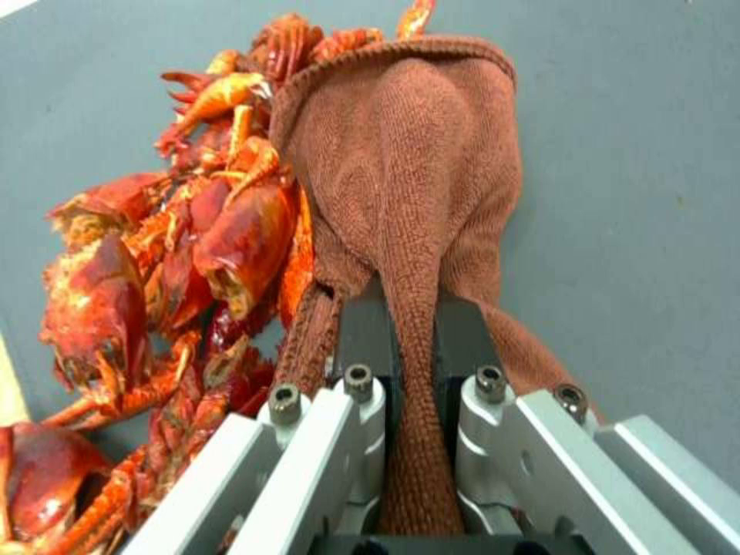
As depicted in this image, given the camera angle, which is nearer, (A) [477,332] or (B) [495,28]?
(A) [477,332]

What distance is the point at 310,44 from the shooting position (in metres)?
0.18

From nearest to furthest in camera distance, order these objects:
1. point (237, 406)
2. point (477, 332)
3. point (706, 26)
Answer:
1. point (477, 332)
2. point (237, 406)
3. point (706, 26)

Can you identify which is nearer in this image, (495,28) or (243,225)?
(243,225)

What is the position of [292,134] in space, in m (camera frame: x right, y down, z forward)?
(-0.031, -0.043, 0.151)

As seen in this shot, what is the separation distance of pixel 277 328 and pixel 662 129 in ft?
0.62

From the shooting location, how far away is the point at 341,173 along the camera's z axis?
0.14 meters

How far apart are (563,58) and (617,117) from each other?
0.05 m

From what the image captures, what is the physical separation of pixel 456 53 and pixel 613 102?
3.83 inches

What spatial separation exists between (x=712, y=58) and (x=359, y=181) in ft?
0.68

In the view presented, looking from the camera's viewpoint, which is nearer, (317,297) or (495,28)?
(317,297)

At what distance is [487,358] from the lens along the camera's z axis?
94 mm

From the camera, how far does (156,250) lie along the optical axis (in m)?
0.14

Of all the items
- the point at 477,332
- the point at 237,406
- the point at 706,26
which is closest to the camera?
the point at 477,332

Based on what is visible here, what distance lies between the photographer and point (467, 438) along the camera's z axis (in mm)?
87

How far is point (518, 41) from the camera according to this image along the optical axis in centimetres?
22.3

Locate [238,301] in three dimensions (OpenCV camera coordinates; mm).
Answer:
(-45, 6, 128)

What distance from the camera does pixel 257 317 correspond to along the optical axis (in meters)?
0.14

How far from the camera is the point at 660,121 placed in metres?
0.18

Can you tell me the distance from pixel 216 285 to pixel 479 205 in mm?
93

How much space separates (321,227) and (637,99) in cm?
17.0

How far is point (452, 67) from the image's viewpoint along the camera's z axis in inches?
6.00

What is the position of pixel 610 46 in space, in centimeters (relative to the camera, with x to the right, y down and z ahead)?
(13.8, -10.0, 21.4)
